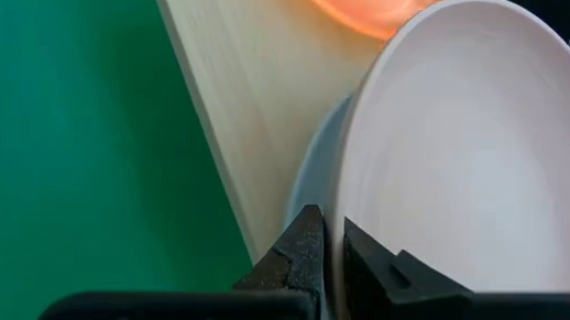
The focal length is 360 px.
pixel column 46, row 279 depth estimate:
23cm
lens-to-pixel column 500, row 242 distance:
16cm
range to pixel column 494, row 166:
16cm
